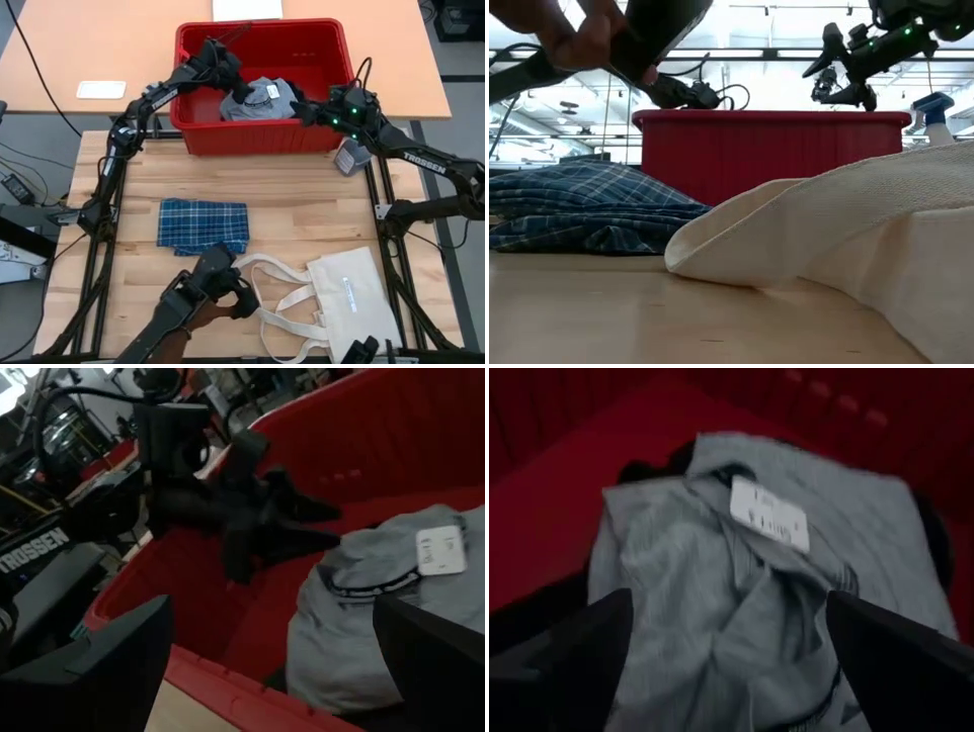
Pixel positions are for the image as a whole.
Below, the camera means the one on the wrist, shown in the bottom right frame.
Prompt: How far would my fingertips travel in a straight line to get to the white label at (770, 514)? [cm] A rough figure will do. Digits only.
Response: 9

